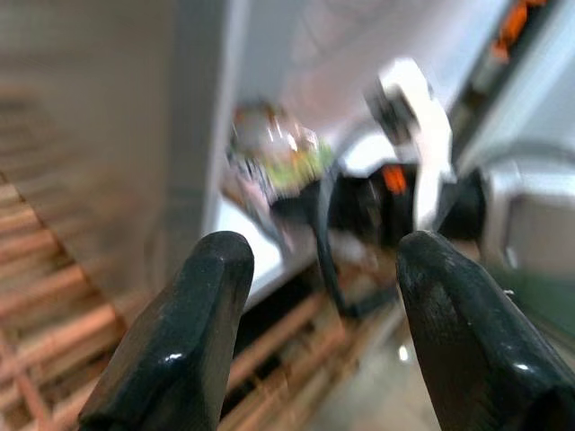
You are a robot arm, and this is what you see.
Input: Range to the surface at x=212, y=39? A rough figure will do. Spell it out.
Output: Eleven centimetres
Input: Give the depth of the surface at x=201, y=312 relative to the camera. A rough figure will do. Spell it out.
Output: Six centimetres
Input: I need the actual distance from the bag at pixel x=269, y=153 to the surface at x=105, y=307, not the on-screen one. A rough figure will do. Spell it out.
Output: Eighteen centimetres
Input: how much further is the surface at x=538, y=63 than the surface at x=481, y=319 from the cam
A rough figure will do. Spell it out.
Output: Thirty centimetres
Input: Let me check the distance from the surface at x=201, y=312 to the surface at x=492, y=122. A rough figure will do. Spell it out.
Output: Forty-four centimetres
Input: How far does the camera sit from the bag at pixel x=269, y=153? A rough figure will do. Spell it out.
Output: Thirty-three centimetres
Input: Is the separation between the surface at x=415, y=275 and the camera under 16 centimetres? Return a boolean.
Output: True
